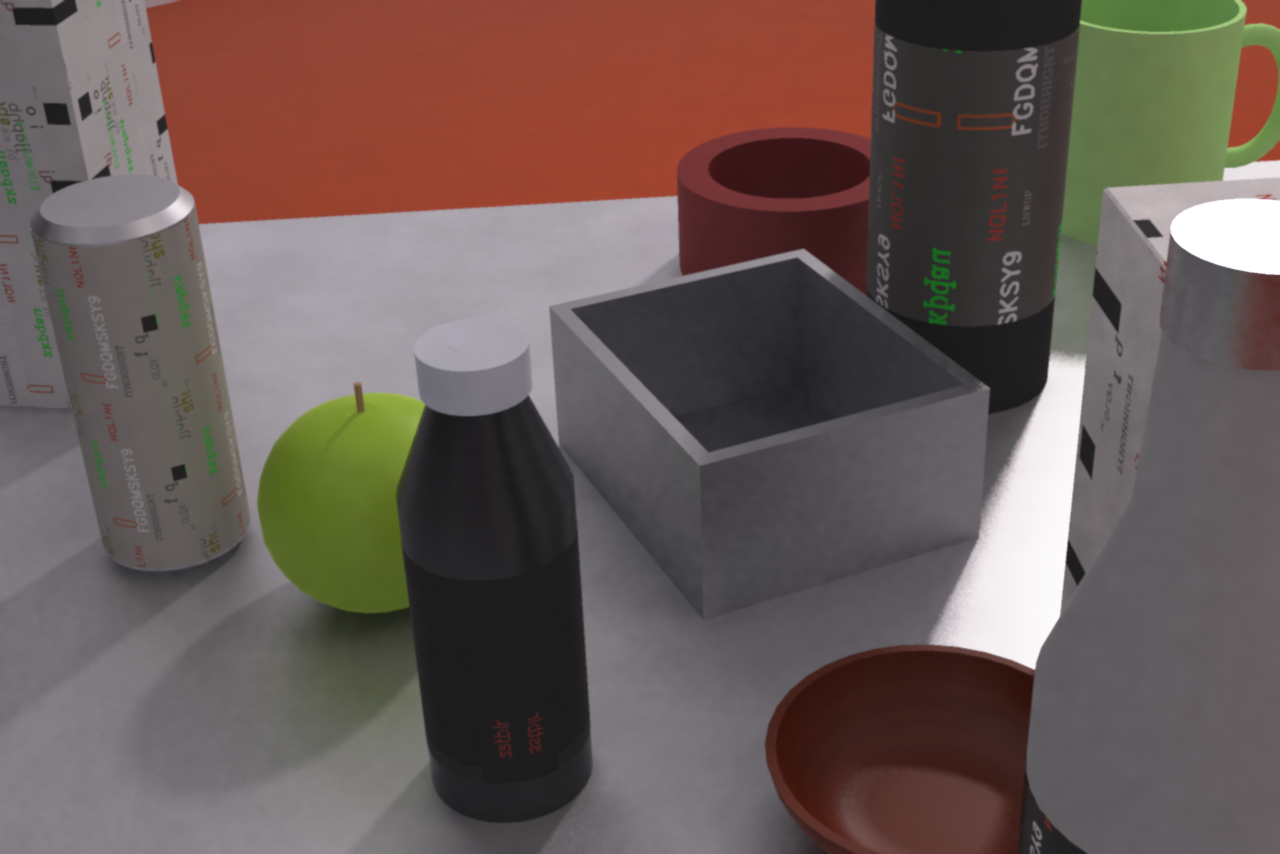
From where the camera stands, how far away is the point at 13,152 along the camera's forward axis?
2.206 ft

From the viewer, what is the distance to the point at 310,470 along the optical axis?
559 millimetres

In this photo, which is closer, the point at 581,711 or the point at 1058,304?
the point at 581,711

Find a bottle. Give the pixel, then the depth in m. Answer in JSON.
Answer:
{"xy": [493, 581], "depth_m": 0.461}

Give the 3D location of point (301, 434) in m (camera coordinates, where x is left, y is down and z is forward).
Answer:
(0.111, 0.002, 0.571)

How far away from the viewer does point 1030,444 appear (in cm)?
67.7

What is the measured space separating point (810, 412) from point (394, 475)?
0.205 metres

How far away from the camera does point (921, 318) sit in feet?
2.240

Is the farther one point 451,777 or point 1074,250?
point 1074,250

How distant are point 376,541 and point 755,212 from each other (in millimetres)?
282

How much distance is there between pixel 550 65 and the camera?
307.8cm

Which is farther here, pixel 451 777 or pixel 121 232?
pixel 121 232

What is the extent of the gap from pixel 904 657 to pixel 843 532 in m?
0.077

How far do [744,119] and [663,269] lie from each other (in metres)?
2.026

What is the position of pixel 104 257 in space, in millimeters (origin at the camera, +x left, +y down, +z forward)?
(171, -54, 555)

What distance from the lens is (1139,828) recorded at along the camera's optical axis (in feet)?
1.030

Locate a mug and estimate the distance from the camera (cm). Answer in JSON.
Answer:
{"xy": [1157, 99], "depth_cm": 79.2}

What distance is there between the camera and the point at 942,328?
2.233 feet

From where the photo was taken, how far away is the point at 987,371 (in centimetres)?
68.8
